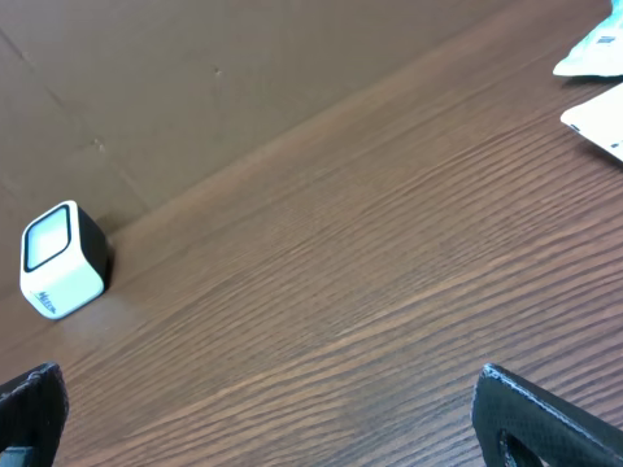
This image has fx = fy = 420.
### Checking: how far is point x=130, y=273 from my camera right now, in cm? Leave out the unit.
48.8

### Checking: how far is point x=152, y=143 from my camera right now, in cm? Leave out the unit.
56.1

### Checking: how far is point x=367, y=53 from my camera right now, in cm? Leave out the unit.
55.8

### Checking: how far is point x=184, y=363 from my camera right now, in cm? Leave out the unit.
32.9

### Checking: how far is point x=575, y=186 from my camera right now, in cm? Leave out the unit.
29.5

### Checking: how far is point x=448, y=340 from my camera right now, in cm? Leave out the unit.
25.1

